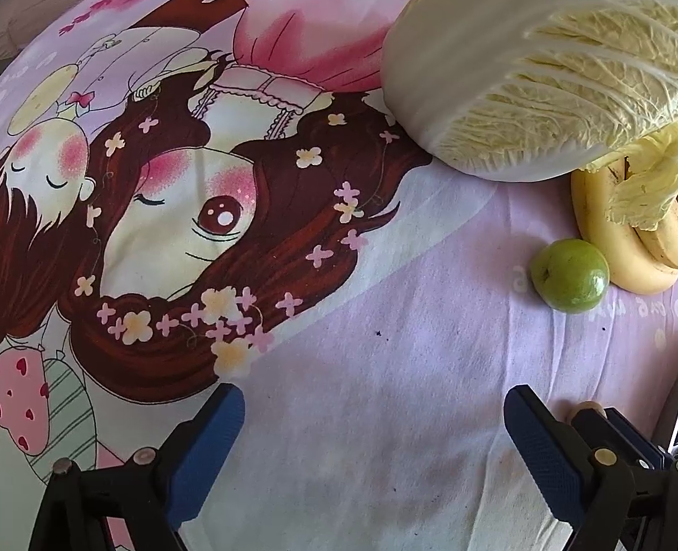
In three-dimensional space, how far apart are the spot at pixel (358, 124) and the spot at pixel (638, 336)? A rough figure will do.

232 mm

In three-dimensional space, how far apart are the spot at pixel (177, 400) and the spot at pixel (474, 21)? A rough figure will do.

181 mm

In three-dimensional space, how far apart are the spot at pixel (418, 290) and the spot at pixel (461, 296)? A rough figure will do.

22 mm

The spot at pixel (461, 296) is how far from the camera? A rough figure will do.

144 mm

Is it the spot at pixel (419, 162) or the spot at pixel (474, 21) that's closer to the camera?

the spot at pixel (474, 21)

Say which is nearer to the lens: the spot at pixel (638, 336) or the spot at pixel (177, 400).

the spot at pixel (177, 400)

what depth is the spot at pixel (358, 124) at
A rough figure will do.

163 mm

